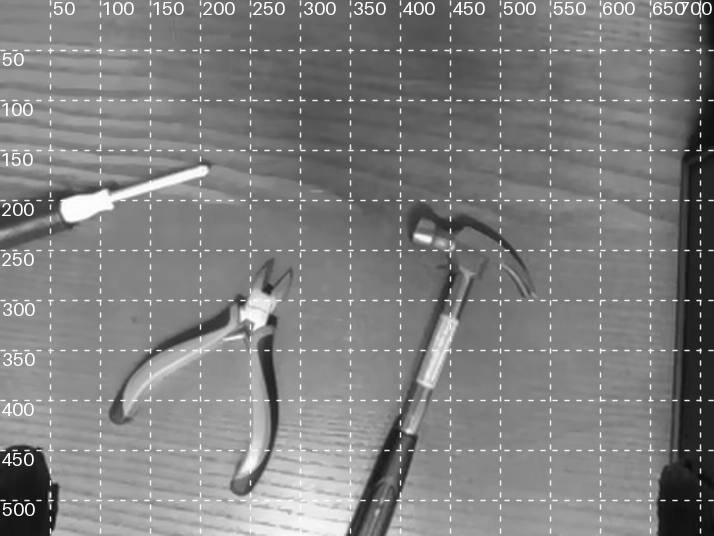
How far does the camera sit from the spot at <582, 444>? 30.5 cm
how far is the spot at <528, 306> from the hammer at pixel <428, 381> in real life 6.3 cm
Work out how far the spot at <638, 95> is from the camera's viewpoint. 32.1 cm
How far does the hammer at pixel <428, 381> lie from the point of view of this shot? 30.0 cm
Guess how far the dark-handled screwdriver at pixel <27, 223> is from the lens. 30.6 cm
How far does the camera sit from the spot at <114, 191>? 31.7 cm
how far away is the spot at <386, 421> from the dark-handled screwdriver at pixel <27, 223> 20.2 cm
